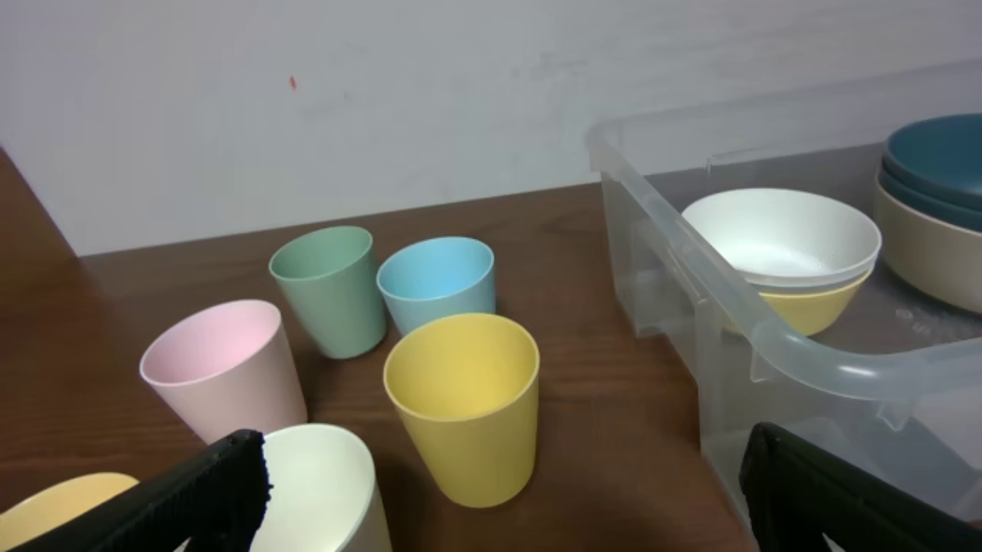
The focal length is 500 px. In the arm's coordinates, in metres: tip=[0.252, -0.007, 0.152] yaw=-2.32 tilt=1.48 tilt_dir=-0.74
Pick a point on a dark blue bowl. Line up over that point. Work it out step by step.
Dark blue bowl: at (932, 154)
Where the gripper would land: below the image
Error right in the image ≈ 0.315 m
Error up in the image ≈ 0.293 m
Image right, in the arm's axes = (cos(yaw), sin(yaw)) = (cos(-2.32), sin(-2.32)) = (-0.681, -0.732)
Image up, in the arm's axes = (-sin(yaw), cos(yaw)) = (0.732, -0.681)
Move = error right × image right + error up × image up = 0.315 × (-0.681, -0.732) + 0.293 × (0.732, -0.681) = (0.000, -0.430) m
Target = tip + move = (0.252, -0.007) + (0.000, -0.430) = (0.252, -0.437) m
Length of the move = √(0.000² + (-0.430)²) = 0.430 m
Lined up to begin with (within 0.02 m)? 0.430 ≥ 0.02, so no
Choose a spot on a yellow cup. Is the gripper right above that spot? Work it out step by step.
Yellow cup: at (462, 367)
Where the gripper would land: below the image
Error right in the image ≈ -0.031 m
Error up in the image ≈ 0.152 m
Image right, in the arm's axes = (cos(yaw), sin(yaw)) = (cos(-2.32), sin(-2.32)) = (-0.681, -0.732)
Image up, in the arm's axes = (-sin(yaw), cos(yaw)) = (0.732, -0.681)
Move = error right × image right + error up × image up = -0.031 × (-0.681, -0.732) + 0.152 × (0.732, -0.681) = (0.132, -0.081) m
Target = tip + move = (0.252, -0.007) + (0.132, -0.081) = (0.384, -0.088) m
Length of the move = √(0.132² + (-0.081)²) = 0.155 m
Lined up (within 0.02 m)? 0.155 ≥ 0.02, so no
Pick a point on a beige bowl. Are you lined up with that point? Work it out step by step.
Beige bowl: at (932, 250)
Where the gripper would land: below the image
Error right in the image ≈ 0.261 m
Error up in the image ≈ 0.206 m
Image right, in the arm's axes = (cos(yaw), sin(yaw)) = (cos(-2.32), sin(-2.32)) = (-0.681, -0.732)
Image up, in the arm's axes = (-sin(yaw), cos(yaw)) = (0.732, -0.681)
Move = error right × image right + error up × image up = 0.261 × (-0.681, -0.732) + 0.206 × (0.732, -0.681) = (-0.027, -0.331) m
Target = tip + move = (0.252, -0.007) + (-0.027, -0.331) = (0.225, -0.338) m
Length of the move = √((-0.027)² + (-0.331)²) = 0.332 m
Lined up (within 0.02 m)? 0.332 ≥ 0.02, so no
